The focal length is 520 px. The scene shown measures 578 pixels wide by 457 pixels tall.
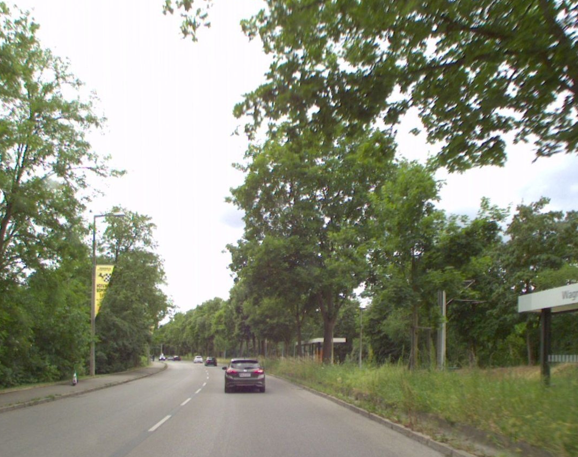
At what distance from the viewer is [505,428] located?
23.0 feet

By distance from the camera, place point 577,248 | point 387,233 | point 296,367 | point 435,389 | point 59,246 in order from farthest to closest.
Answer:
point 577,248
point 296,367
point 59,246
point 387,233
point 435,389

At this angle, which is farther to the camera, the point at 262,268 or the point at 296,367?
the point at 296,367

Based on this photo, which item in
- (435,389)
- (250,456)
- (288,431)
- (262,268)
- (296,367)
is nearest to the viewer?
(250,456)

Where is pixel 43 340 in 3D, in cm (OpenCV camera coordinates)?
(-1339, 583, 2691)

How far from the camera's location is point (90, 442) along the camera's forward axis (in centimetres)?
874

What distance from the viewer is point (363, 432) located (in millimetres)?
9887

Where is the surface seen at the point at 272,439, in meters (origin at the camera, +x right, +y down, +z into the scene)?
(-0.30, 3.77, 8.98)

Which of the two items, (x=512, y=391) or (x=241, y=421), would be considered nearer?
(x=512, y=391)

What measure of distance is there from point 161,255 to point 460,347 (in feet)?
99.7

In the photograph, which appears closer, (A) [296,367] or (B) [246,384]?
(B) [246,384]

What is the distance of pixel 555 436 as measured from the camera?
560 centimetres

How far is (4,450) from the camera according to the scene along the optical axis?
8002 millimetres

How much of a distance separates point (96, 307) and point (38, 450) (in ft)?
92.5

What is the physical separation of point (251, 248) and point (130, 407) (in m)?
14.4

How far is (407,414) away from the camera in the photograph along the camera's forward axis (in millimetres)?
9930

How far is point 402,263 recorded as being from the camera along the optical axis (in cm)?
1739

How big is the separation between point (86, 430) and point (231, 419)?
337 cm

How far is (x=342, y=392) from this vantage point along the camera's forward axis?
57.1 ft

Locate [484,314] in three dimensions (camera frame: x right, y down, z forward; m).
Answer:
(16.07, 7.09, 43.91)

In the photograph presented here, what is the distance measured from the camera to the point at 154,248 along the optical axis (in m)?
48.2

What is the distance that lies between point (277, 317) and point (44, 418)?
32.2m

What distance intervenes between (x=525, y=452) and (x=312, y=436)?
4117 mm
